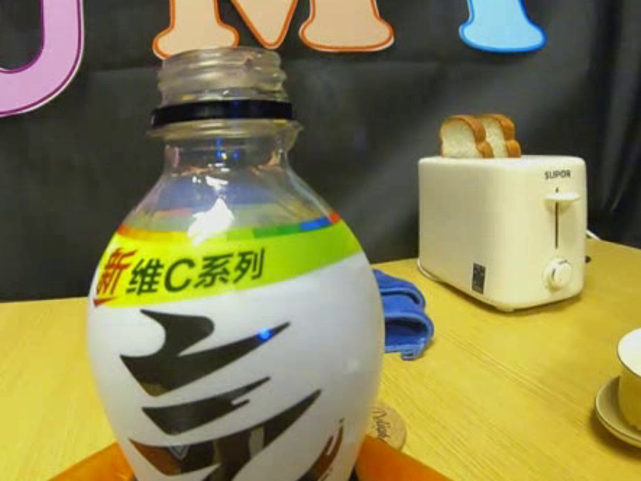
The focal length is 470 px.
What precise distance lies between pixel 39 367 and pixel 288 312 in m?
0.396

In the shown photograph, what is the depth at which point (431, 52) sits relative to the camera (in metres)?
0.699

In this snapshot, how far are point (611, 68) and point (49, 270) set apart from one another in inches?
43.65

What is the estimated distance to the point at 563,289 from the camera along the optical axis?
1.457ft

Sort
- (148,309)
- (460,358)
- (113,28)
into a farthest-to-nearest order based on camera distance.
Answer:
(113,28) → (460,358) → (148,309)

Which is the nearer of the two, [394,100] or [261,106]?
[261,106]

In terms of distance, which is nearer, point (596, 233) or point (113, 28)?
point (113, 28)

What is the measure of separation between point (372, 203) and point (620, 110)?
0.562m

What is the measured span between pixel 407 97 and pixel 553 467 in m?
0.642

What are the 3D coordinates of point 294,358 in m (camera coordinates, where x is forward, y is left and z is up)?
(0.072, 0.004, -0.021)

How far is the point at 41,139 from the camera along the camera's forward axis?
0.596 meters

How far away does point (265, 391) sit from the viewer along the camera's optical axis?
7.1 centimetres

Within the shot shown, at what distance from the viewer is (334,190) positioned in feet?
2.353

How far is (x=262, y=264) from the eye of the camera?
7.3 cm

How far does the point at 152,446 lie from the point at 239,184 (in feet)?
0.189

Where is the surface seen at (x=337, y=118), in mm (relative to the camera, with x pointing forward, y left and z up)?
(690, -30, 212)

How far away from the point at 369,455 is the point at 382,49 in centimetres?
70.3

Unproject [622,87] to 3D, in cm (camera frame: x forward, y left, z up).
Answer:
(73.8, -62.0, 33.3)

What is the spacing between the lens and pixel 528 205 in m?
0.429

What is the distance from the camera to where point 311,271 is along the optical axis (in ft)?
0.251

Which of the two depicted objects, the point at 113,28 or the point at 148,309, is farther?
the point at 113,28

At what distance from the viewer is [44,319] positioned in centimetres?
49.2

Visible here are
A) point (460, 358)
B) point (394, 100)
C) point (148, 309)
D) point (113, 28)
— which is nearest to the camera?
point (148, 309)
